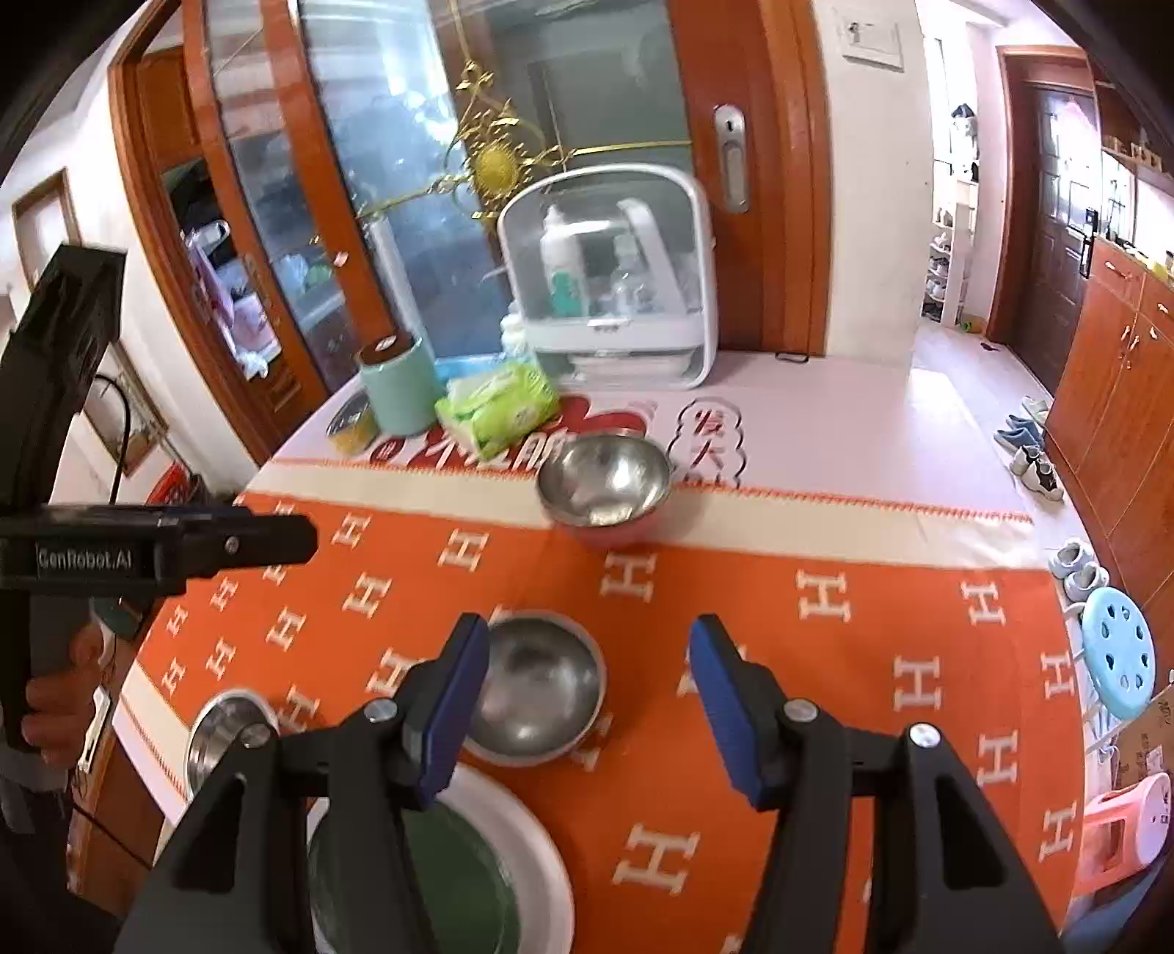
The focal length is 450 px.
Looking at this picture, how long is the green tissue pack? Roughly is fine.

14 cm.

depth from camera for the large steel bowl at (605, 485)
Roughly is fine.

42 cm.

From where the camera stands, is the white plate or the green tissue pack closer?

The white plate.

